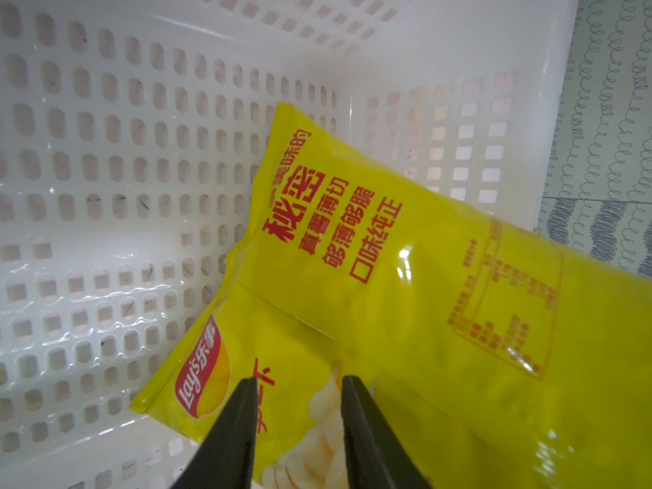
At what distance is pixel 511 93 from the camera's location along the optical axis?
5.54 inches

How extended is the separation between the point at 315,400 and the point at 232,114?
129mm

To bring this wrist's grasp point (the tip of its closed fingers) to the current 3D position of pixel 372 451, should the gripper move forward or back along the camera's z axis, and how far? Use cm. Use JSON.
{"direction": "back", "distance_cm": 3.0}

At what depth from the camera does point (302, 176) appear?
0.13 meters

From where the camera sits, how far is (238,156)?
142 mm

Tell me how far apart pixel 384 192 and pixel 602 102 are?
53.5cm

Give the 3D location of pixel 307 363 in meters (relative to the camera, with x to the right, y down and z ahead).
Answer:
(-0.008, 0.045, 0.111)

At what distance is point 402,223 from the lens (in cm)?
11.3

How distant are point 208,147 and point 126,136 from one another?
35 mm

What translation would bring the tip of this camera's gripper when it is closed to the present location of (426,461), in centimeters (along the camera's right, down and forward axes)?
(4.2, 1.9, 0.1)

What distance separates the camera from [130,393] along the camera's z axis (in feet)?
0.43

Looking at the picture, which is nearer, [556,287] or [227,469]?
[227,469]

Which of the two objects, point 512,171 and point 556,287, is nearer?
point 556,287

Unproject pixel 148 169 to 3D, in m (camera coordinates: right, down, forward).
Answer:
(-0.081, -0.032, 0.117)

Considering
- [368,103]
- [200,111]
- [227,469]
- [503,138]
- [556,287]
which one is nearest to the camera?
[227,469]

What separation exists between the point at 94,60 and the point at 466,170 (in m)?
0.18

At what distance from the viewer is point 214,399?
118 mm

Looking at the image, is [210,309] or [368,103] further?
[368,103]

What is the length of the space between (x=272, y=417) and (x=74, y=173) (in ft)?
0.40

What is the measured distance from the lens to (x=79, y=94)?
0.10 metres

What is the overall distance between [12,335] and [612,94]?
2.235 feet

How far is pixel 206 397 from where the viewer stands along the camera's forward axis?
0.12m

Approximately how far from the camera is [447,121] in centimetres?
15.7

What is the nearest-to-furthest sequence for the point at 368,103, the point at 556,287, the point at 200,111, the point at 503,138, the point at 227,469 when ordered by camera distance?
the point at 227,469 < the point at 556,287 < the point at 200,111 < the point at 503,138 < the point at 368,103

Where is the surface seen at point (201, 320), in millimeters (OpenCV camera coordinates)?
(-67, 38, 141)

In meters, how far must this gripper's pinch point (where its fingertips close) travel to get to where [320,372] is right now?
0.01

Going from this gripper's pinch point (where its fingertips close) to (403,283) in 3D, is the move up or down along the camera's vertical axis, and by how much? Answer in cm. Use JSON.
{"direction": "up", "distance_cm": 3.5}
